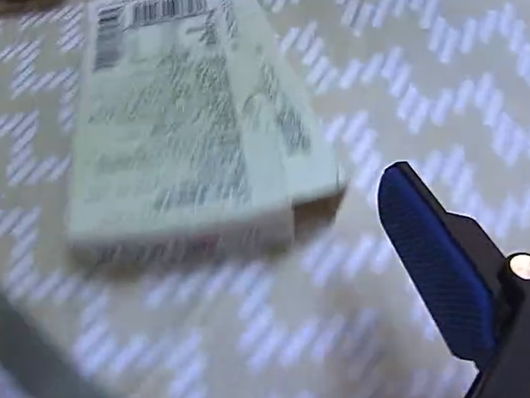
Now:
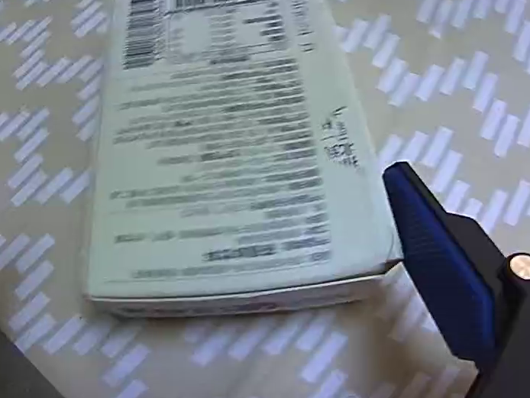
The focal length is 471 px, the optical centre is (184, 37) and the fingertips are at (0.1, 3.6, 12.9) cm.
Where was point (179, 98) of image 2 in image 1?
[135, 92]
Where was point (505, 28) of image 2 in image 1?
[420, 24]
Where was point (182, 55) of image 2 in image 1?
[138, 59]
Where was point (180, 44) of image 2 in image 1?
[137, 51]
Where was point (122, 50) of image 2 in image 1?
[92, 59]
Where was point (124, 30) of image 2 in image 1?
[94, 44]
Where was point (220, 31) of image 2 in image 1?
[168, 40]
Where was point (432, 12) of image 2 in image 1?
[354, 16]
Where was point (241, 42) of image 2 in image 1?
[184, 47]
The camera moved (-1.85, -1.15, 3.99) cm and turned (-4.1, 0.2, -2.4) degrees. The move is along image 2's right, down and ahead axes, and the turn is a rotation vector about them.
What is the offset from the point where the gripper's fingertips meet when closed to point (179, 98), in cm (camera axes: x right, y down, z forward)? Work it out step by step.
In image 1: (135, 92)
Lens distortion: small
With the camera's turn undone = (135, 92) rotated by (4.1, -0.2, 2.4) degrees = (132, 56)
Parallax in x = 132 − 179 = -47 px
Pixels from centre = 132 − 184 = -52 px
Depth = (focal length × move right − pixels from centre × move ahead) / parallax = (471 × (-1.85) − (-52) × 3.99) / (-47) = (-871.35 − (-207.48)) / (-47) = -663.87 / (-47) = 14.1 cm
Right of the camera = (x − centre x) × depth / focal length = (179 − 184) × 14.1 / 471 = -0.1 cm
Down from the camera = (y − centre y) × depth / focal length = (98 − 37) × 14.1 / 471 = 1.8 cm
From the fingertips = (right, down, depth) − fingertips = (-0.1, 1.8, 14.1) − (0.1, 3.6, 12.9) = (-0.2, -1.8, 1.2) cm
Between the fingers? no
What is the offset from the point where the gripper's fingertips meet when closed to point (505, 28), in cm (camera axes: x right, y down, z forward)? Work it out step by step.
In image 1: (420, 24)
Lens distortion: too large to triangulate
Depth by eye ≈ 15.1 cm
Right of the camera ≈ 12.4 cm
Down from the camera ≈ -0.3 cm
From the fingertips = (right, down, depth) − fingertips = (12.4, -0.3, 15.1) − (0.1, 3.6, 12.9) = (12.3, -3.9, 2.2) cm
Between the fingers? no
